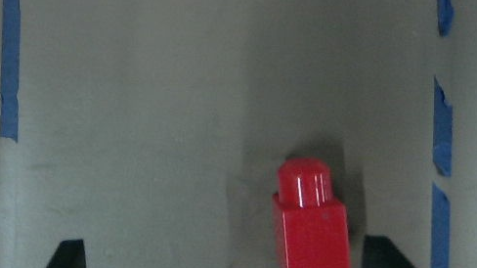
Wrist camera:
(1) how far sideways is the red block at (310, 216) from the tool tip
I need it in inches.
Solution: 1.8 inches right, approximately.
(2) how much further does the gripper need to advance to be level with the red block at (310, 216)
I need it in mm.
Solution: Something like 56 millimetres.
